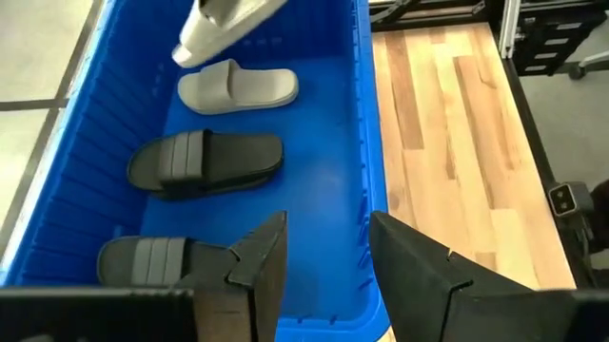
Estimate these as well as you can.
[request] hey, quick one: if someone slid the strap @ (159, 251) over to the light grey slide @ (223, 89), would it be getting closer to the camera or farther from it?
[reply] Farther.
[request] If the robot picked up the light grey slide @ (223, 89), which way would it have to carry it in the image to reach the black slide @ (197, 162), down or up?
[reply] Down.
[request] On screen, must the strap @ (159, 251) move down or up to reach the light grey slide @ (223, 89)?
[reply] Up.
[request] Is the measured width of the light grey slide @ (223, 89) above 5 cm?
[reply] Yes.
